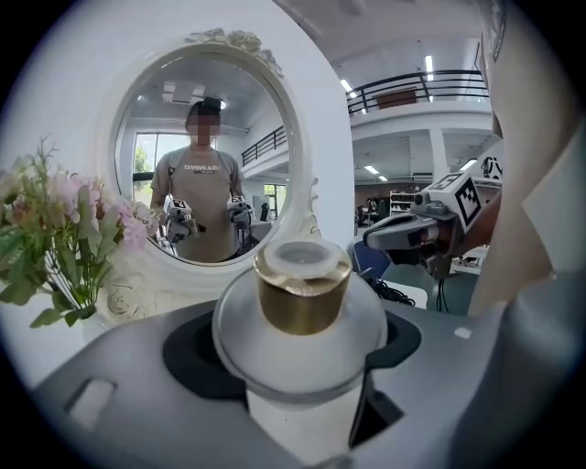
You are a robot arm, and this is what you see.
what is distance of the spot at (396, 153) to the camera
roughly 2.900 m

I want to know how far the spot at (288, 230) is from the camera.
roughly 0.395 m

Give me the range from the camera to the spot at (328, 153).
roughly 0.567 m

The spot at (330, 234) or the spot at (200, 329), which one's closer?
the spot at (200, 329)

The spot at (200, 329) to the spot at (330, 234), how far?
roughly 0.620 m

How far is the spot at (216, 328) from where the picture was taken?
roughly 0.067 m

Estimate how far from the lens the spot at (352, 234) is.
roughly 0.958 m

